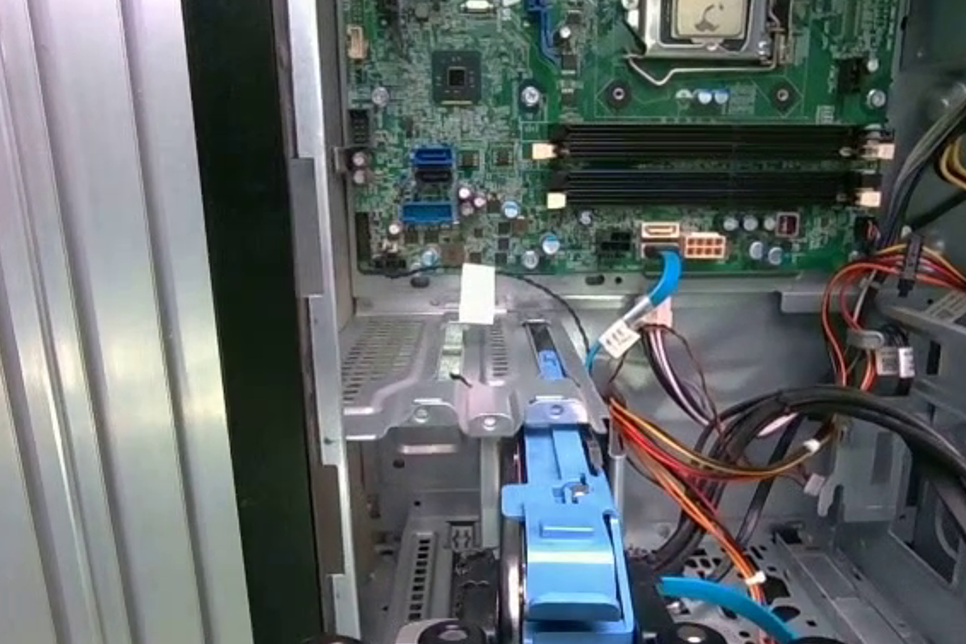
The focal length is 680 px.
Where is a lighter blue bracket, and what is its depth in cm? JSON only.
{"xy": [579, 620], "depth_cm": 12.6}
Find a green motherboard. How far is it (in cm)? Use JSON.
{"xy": [591, 87], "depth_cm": 29.7}
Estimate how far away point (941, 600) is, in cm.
27.7
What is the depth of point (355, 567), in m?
0.184
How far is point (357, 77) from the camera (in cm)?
29.0
